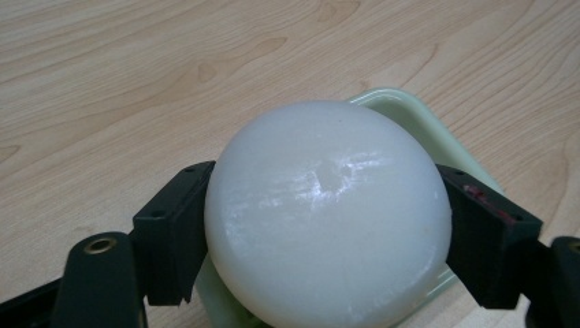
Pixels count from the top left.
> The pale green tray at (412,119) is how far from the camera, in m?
approximately 0.138 m
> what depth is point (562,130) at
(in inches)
approximately 6.9 in
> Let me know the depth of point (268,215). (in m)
approximately 0.072 m
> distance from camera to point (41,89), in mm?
approximately 170 mm
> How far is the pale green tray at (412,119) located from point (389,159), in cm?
approximately 7.1 cm
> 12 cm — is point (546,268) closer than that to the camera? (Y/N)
Y
